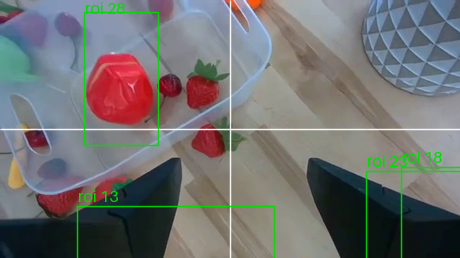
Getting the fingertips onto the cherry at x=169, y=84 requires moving 6.8 cm to the left, 1.5 cm up and 13.1 cm forward.
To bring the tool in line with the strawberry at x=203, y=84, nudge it left.
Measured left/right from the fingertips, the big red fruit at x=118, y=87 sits 10.1 cm to the left.
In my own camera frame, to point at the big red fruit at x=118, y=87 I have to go up.
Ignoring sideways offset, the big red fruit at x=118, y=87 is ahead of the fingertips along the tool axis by 9.4 cm.
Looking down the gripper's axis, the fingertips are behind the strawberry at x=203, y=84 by 11.9 cm.
